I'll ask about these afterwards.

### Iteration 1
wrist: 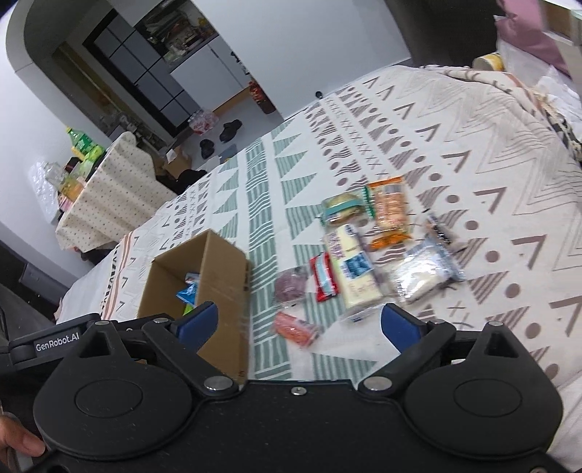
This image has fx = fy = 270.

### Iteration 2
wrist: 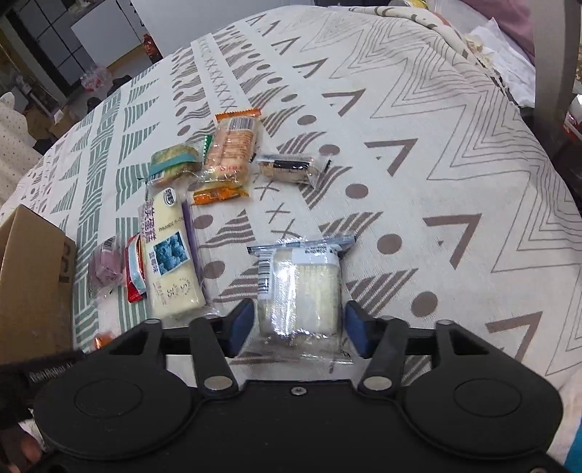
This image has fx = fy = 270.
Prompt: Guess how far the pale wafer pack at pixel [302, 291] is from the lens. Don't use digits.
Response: Thirteen centimetres

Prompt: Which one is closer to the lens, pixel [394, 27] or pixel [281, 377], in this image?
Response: Pixel [281, 377]

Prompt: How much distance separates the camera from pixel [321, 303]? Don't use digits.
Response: Thirteen centimetres

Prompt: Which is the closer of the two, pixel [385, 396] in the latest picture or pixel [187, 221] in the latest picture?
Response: Pixel [385, 396] in the latest picture

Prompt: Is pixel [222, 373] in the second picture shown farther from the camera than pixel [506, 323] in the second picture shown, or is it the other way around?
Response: Pixel [506, 323] in the second picture shown

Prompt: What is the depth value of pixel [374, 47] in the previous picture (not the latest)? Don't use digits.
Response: One hundred twenty-four centimetres

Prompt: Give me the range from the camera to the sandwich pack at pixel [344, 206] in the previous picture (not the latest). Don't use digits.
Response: Thirty-seven centimetres

